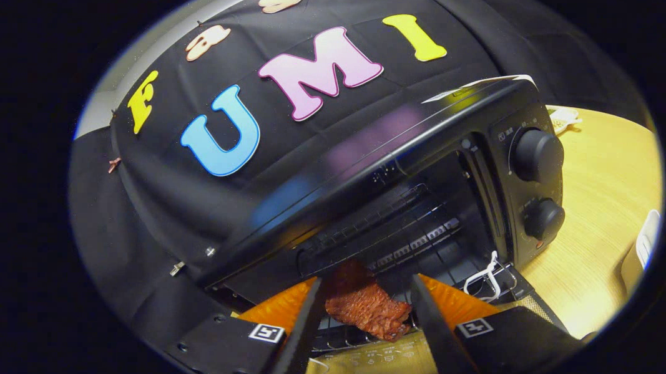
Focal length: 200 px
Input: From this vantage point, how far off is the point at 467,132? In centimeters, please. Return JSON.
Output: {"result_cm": 8}
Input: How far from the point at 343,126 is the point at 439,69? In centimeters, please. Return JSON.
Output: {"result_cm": 43}
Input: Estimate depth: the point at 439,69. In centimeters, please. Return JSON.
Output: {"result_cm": 54}
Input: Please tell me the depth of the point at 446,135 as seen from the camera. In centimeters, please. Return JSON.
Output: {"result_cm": 8}
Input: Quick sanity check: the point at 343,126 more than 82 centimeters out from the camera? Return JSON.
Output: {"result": false}
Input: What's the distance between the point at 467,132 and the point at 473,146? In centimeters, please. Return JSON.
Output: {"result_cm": 1}
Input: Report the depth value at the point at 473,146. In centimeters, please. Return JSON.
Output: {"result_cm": 9}
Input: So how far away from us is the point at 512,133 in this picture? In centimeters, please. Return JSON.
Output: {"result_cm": 7}
